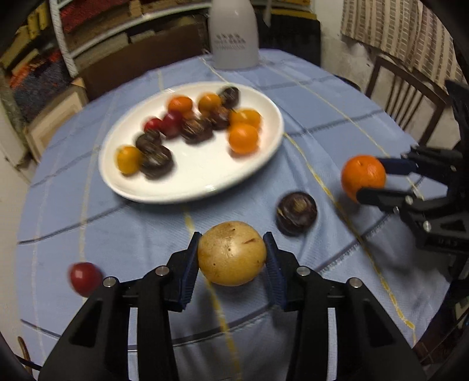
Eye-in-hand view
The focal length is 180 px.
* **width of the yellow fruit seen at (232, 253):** 4.0 cm
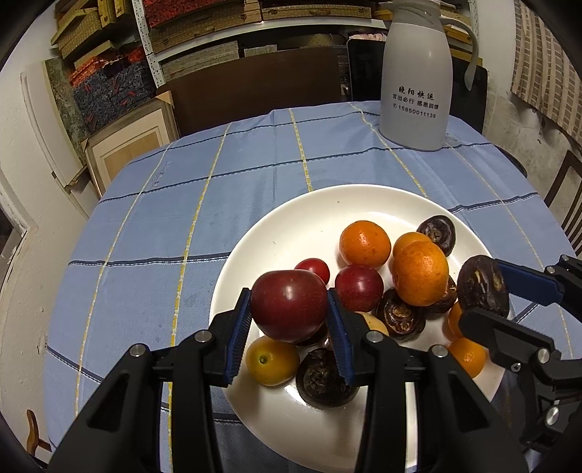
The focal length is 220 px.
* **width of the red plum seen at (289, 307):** 3.7 cm
